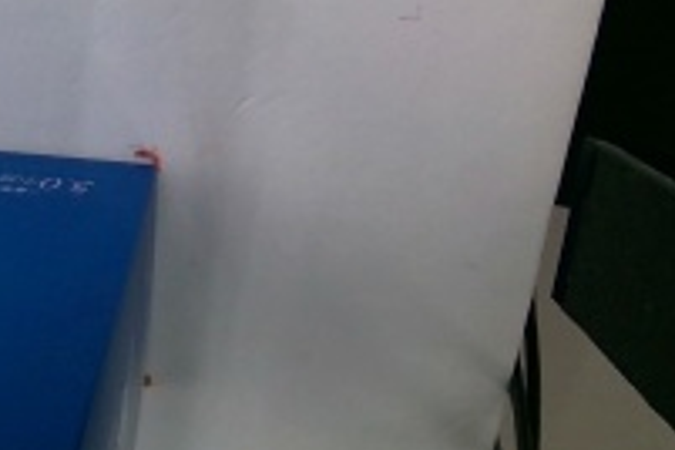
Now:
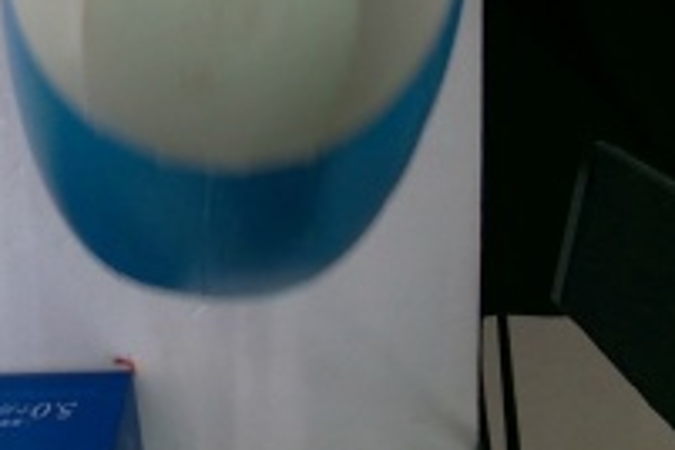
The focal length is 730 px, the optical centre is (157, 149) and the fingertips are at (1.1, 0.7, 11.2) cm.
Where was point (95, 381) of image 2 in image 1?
[114, 168]
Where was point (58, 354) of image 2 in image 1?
[71, 136]
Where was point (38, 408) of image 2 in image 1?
[47, 181]
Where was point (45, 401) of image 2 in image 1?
[55, 176]
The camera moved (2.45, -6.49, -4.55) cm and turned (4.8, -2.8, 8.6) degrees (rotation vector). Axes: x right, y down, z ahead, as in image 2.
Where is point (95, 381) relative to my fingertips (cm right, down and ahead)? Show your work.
Match in image 1: (114, 168)
Lens distortion: small
Corrected for the turn = (114, 168) rotated by (-4.8, 2.8, -8.6) degrees = (157, 233)
Parallax in y = 233 - 381 = -148 px
Pixels from centre = 233 - 149 = 84 px
Depth = (focal length * move down - pixels from centre * move ahead) / parallax = (730 * (-6.49) - 84 * (-4.55)) / (-148) = (-4737.7 - (-382.2)) / (-148) = -4355.5 / (-148) = 29.4 cm
Right of the camera = (x - centre x) * depth / focal length = (95 - 157) * 29.4 / 730 = -2.5 cm
Down from the camera = (y - centre y) * depth / focal length = (381 - 149) * 29.4 / 730 = 9.3 cm
Offset = (right, down, depth) - fingertips = (-2.5, 9.3, 29.4) - (1.1, 0.7, 11.2) = (-3.6, 8.6, 18.2) cm
Is that point where the fingertips would close? no
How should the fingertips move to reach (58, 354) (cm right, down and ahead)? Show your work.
Match in image 1: (71, 136)
Lens distortion: small
Corrected for the turn = (71, 136) rotated by (-4.8, 2.8, -8.6) degrees = (110, 207)
Parallax in y = 207 - 354 = -147 px
Pixels from centre = 207 - 149 = 58 px
Depth = (focal length * move down - pixels from centre * move ahead) / parallax = (730 * (-6.49) - 58 * (-4.55)) / (-147) = (-4737.7 - (-263.9)) / (-147) = -4473.8 / (-147) = 30.4 cm
Right of the camera = (x - centre x) * depth / focal length = (58 - 157) * 30.4 / 730 = -4.1 cm
Down from the camera = (y - centre y) * depth / focal length = (354 - 149) * 30.4 / 730 = 8.5 cm
Offset = (right, down, depth) - fingertips = (-4.1, 8.5, 30.4) - (1.1, 0.7, 11.2) = (-5.2, 7.8, 19.2) cm
Is that point where the fingertips would close? no
